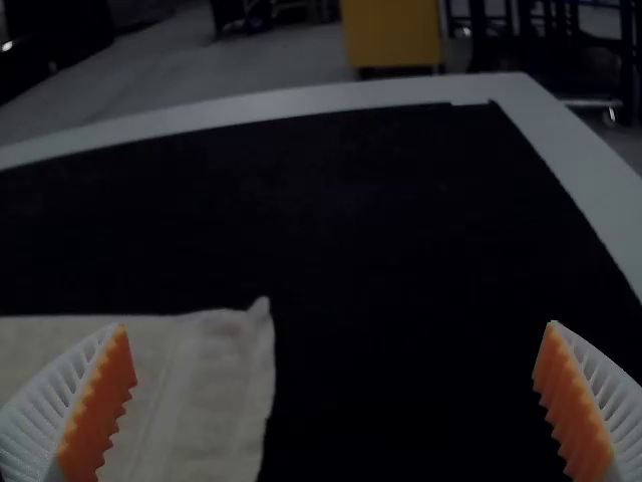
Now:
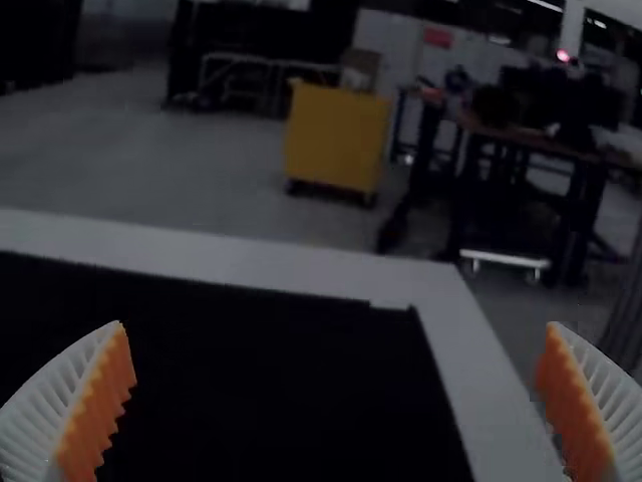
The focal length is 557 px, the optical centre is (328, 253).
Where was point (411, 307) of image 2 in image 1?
[491, 101]
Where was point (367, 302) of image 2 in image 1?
[448, 103]
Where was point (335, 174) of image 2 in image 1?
[399, 53]
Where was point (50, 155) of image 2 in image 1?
[111, 106]
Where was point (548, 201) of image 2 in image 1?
[606, 46]
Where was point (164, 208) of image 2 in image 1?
hidden
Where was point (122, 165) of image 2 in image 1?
[187, 94]
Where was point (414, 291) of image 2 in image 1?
[492, 92]
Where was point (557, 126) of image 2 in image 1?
out of view
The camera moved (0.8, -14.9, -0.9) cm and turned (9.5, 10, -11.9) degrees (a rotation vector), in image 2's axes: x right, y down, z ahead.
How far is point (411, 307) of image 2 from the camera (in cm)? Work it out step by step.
In image 1: (491, 101)
Lens distortion: too large to triangulate
Depth by eye ≈ 89.6 cm
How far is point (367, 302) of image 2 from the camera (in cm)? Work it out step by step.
In image 1: (448, 103)
Lens distortion: too large to triangulate
Depth by eye ≈ 89.3 cm
